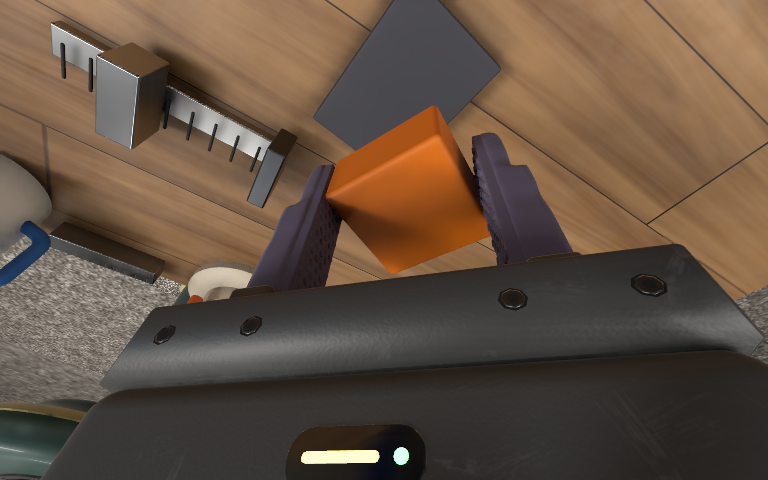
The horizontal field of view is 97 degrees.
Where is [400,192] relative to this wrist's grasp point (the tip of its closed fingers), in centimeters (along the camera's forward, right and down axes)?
(-2.3, -0.3, 1.3)

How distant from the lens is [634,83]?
0.301 meters

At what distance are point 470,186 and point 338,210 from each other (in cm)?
5.1

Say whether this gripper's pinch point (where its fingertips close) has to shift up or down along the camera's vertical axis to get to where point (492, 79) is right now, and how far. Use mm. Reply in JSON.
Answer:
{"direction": "up", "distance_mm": 114}

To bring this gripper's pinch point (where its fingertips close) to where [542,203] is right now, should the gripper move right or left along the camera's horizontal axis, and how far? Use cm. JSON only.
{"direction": "right", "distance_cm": 3.5}

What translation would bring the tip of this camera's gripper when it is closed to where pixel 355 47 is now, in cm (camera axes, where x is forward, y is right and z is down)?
(14.8, -3.4, -13.8)

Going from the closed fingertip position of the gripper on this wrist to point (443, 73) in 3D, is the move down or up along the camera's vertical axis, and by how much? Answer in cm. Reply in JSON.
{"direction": "up", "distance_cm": 10.9}

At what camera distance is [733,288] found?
18.00 inches

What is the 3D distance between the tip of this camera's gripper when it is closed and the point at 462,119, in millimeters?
214

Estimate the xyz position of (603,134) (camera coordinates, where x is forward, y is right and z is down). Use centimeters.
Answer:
(33.3, 21.5, -10.3)

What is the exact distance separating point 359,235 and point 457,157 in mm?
50

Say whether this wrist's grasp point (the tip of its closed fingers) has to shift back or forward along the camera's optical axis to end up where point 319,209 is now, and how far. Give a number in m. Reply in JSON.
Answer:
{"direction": "back", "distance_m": 0.024}

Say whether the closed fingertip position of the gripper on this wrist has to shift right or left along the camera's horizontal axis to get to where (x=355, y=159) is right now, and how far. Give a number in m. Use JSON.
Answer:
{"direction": "left", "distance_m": 0.021}

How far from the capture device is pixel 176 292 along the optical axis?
1.926 metres

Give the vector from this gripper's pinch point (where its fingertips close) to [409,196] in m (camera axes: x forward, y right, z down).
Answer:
(-0.022, 0.001, 0.014)

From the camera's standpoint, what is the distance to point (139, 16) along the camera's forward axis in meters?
0.292

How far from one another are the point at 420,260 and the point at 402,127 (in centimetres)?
5.6

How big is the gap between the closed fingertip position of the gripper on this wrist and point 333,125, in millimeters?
197

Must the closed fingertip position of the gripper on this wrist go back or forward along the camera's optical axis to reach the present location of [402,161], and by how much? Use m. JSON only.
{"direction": "back", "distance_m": 0.031}

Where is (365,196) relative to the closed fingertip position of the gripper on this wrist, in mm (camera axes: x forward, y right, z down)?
(-21, -16, 14)
